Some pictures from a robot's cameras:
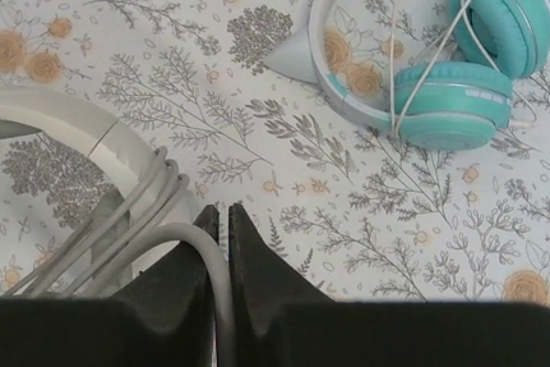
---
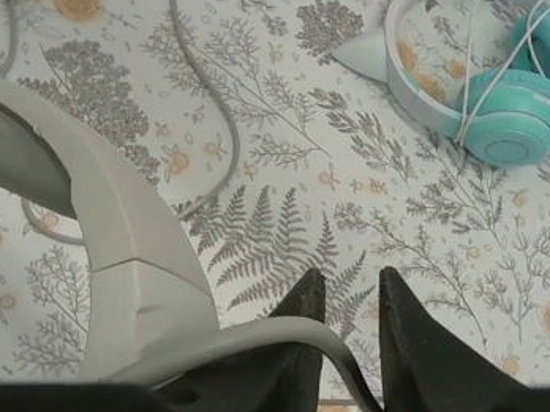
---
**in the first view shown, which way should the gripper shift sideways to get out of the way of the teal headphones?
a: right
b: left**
b

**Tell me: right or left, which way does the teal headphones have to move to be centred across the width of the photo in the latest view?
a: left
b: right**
a

